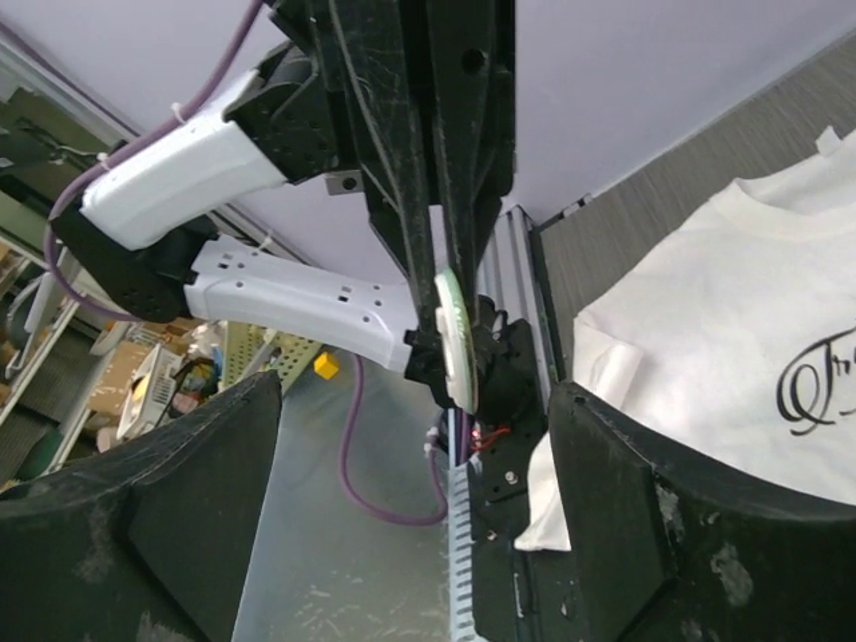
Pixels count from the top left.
distance, fingertips to the brooch at (458, 340): 2 centimetres.
